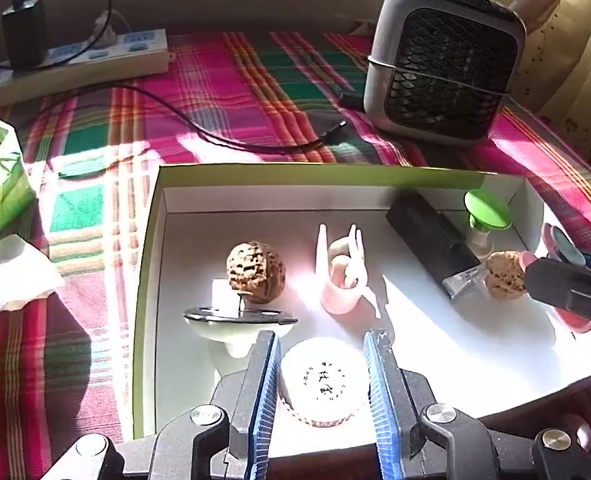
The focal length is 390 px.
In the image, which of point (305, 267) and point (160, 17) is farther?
point (160, 17)

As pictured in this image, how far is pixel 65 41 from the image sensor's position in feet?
1.324

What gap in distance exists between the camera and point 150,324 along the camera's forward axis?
0.501ft

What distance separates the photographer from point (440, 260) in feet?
0.646

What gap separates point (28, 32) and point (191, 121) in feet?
0.702

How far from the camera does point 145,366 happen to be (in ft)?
0.444

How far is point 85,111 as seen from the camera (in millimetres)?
284

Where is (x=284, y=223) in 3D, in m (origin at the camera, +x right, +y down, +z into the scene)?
(-0.006, -0.009, 0.220)

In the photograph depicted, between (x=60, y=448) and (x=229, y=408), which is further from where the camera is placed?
(x=60, y=448)

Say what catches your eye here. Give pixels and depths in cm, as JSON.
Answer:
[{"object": "pink hand-shaped holder", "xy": [344, 277], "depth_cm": 18.8}, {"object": "power strip", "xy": [72, 59], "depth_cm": 30.2}, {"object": "black-topped white stand", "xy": [240, 327], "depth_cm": 14.0}, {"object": "small heater", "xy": [446, 62], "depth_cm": 24.8}, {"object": "round white lidded box", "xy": [324, 383], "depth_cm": 10.0}, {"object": "plaid-covered counter", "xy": [228, 81], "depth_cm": 34.0}]

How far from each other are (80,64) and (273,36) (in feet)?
0.812

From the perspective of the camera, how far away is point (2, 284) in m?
0.146

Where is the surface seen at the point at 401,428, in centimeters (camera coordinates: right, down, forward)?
(2.2, 3.9, 7.1)

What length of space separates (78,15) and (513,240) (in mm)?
557

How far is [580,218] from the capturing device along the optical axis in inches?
10.87

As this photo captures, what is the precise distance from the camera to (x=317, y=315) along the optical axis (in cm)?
18.3

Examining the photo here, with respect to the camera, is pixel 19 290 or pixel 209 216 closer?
pixel 19 290

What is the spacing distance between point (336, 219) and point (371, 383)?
0.456ft
